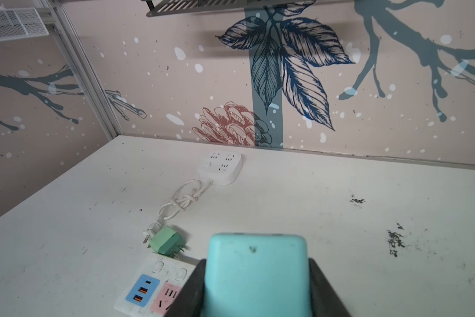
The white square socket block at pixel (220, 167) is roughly 97 mm across.
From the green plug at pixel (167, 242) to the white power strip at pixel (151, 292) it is 76 mm.
